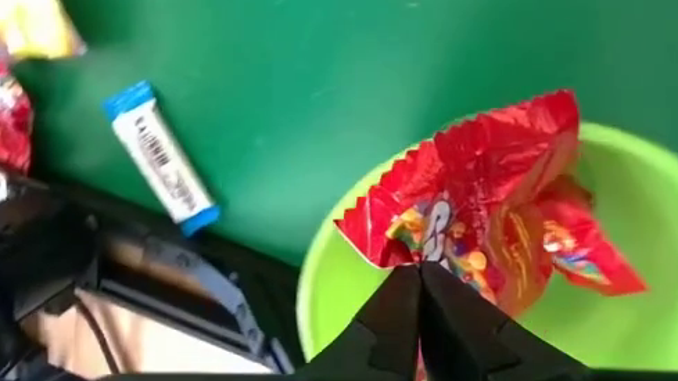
- Compute the depth of the spot at pixel <272, 345> in camera coordinates. Tell me briefly.
- 23.2 centimetres.
- Where along the depth axis is the spot at pixel <89, 288>, counting from the camera? Tell me briefly.
- 30.4 centimetres or so.
- Measure how far the spot at pixel <326, 143> and the spot at pixel <398, 144> are from each other. Tell me briefly.
- approx 4.1 centimetres
- How far is the spot at pixel <0, 244> from me, looking through this camera? Tell me briefly.
- Somewhere near 25.7 centimetres.
- I want to know how far the spot at pixel <261, 129> is from the camera. Tell me briefly.
- Roughly 26.3 centimetres from the viewpoint.
- depth from camera for the spot at pixel <326, 143>
Tell me briefly.
- Maybe 25.5 centimetres.
- i need the depth for the spot at pixel <341, 162>
Tell me briefly.
- Its depth is about 25.7 centimetres.
- what is distance of the spot at pixel <398, 144> to the camera
Tell me briefly.
- Close to 24.4 centimetres.
